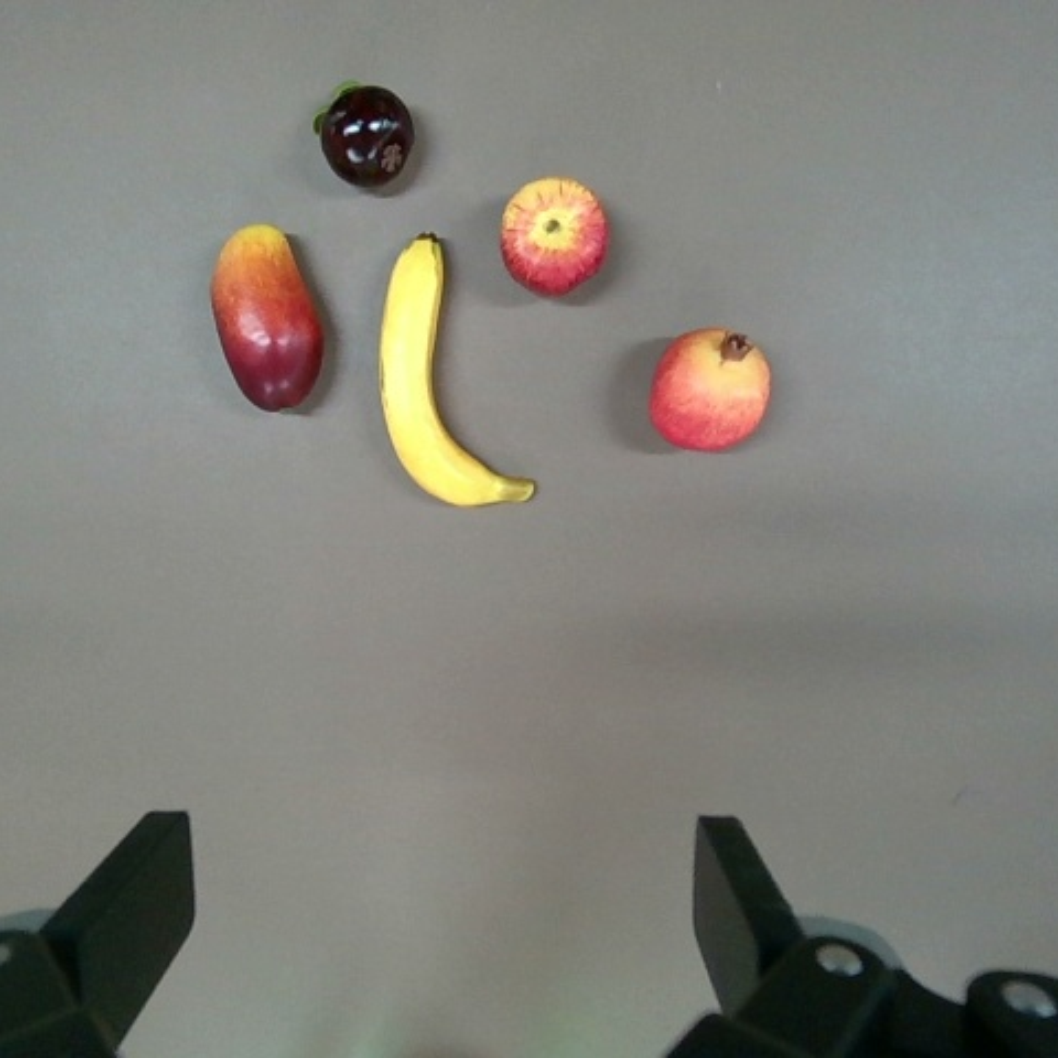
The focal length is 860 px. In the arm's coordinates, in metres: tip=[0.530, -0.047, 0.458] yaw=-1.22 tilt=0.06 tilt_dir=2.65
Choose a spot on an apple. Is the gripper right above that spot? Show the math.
Apple: pixel (713, 373)
Where the gripper would land: (509, 543)
Error right in the image ≈ 0.131 m
Error up in the image ≈ 0.114 m
Image right, in the arm's axes = (cos(yaw), sin(yaw)) = (cos(-1.22), sin(-1.22)) = (0.344, -0.939)
Image up, in the arm's axes = (-sin(yaw), cos(yaw)) = (0.939, 0.344)
Move = error right * image right + error up * image up = 0.131 * (0.344, -0.939) + 0.114 * (0.939, 0.344) = (0.152, -0.084) m
Goal = tip + move = (0.530, -0.047) + (0.152, -0.084) = (0.682, -0.131) m
Length of the move = sqrt(0.152^2 + (-0.084)^2) = 0.174 m
Lined up (within 0.02 m)? 0.174 >= 0.02, so no
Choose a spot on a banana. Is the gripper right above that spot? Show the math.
Banana: pixel (433, 457)
Where the gripper would land: (509, 543)
Error right in the image ≈ -0.050 m
Error up in the image ≈ 0.065 m
Image right, in the arm's axes = (cos(yaw), sin(yaw)) = (cos(-1.22), sin(-1.22)) = (0.344, -0.939)
Image up, in the arm's axes = (-sin(yaw), cos(yaw)) = (0.939, 0.344)
Move = error right * image right + error up * image up = -0.050 * (0.344, -0.939) + 0.065 * (0.939, 0.344) = (0.044, 0.069) m
Goal = tip + move = (0.530, -0.047) + (0.044, 0.069) = (0.574, 0.022) m
Length of the move = sqrt(0.044^2 + 0.069^2) = 0.082 m
Lined up (within 0.02 m)? 0.082 >= 0.02, so no
